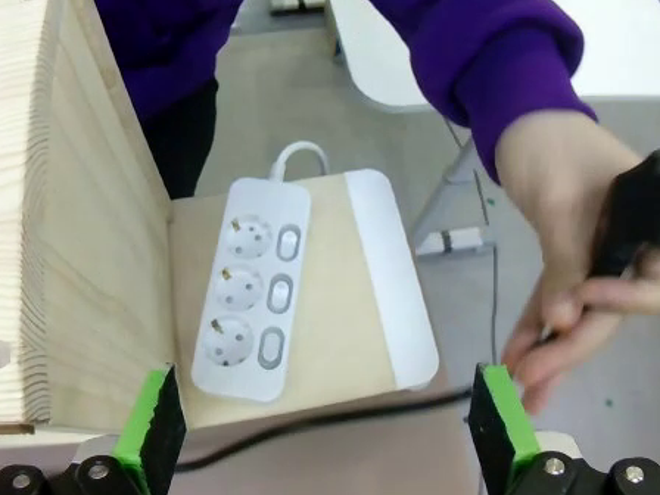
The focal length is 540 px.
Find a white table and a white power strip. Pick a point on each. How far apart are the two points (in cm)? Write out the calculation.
White table: at (595, 3), depth ≈ 69.8 cm
White power strip: at (254, 286), depth ≈ 40.3 cm
Gap in the image plane ≈ 62.9 cm
Depth gap = 69.8 - 40.3 = 29.5 cm
Distance = √(gap in the image plane² + depth gap²) = √(62.9² + 29.5²) = 69.5 cm
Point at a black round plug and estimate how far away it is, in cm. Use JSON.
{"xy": [656, 211], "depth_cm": 19.1}
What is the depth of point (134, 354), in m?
0.27
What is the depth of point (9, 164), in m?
0.15
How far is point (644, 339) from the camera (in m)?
1.39
